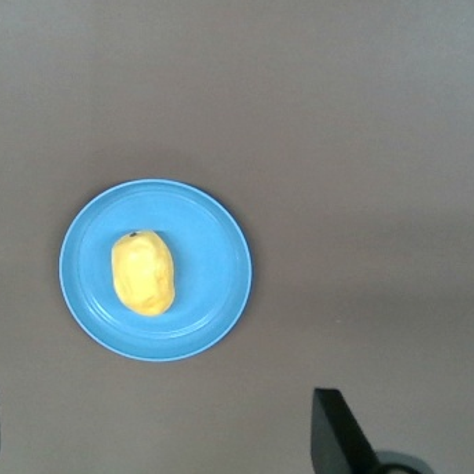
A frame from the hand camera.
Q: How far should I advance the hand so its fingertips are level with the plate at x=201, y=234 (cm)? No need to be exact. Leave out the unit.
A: 39
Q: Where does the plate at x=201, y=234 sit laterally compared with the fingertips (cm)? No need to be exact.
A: 2 to the right
